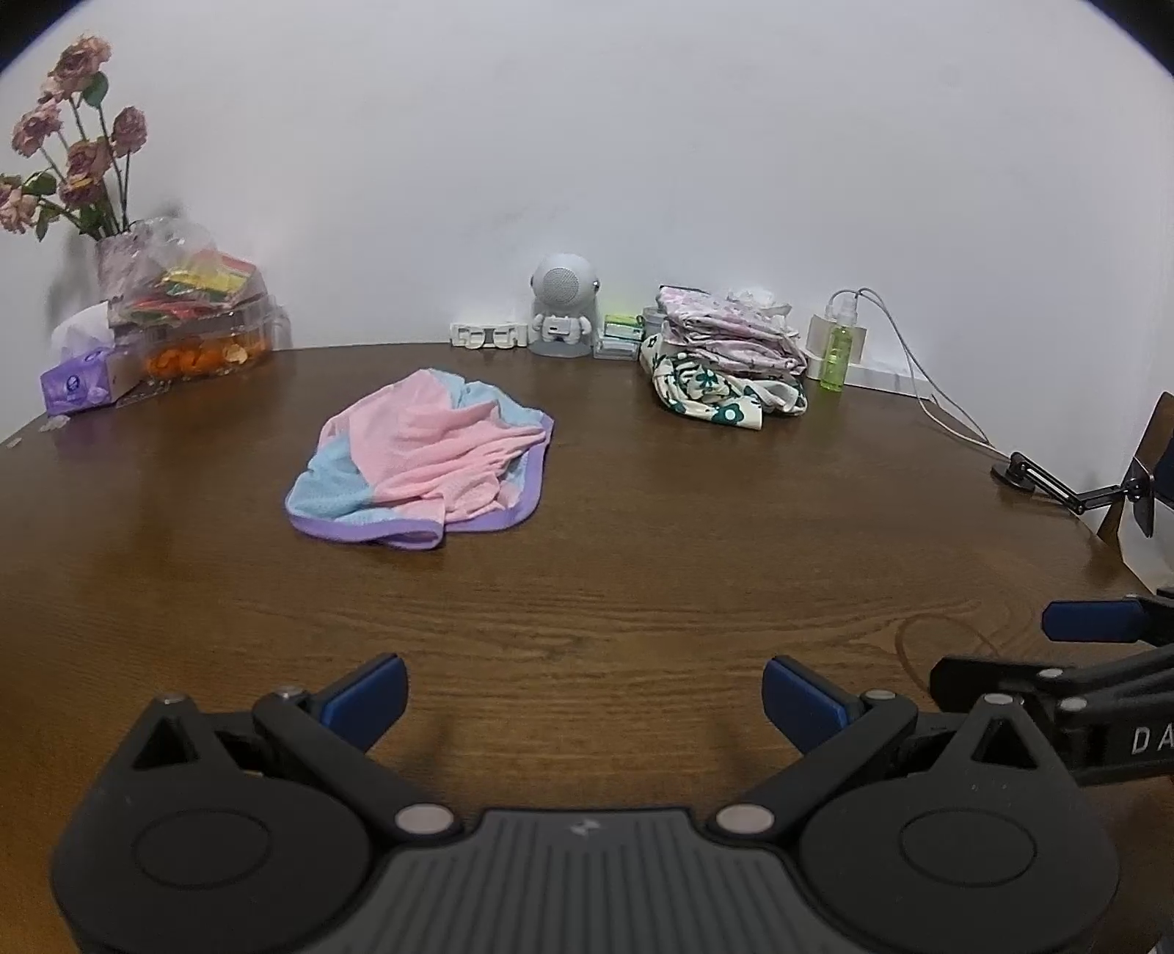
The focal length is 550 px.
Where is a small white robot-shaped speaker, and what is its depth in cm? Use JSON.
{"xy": [564, 282], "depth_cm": 62.5}
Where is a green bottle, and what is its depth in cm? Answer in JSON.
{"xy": [837, 352], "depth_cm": 63.8}
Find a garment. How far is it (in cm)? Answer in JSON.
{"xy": [434, 452], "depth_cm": 36.8}
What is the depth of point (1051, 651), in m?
0.254
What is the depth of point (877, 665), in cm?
24.9
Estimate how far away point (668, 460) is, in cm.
43.5
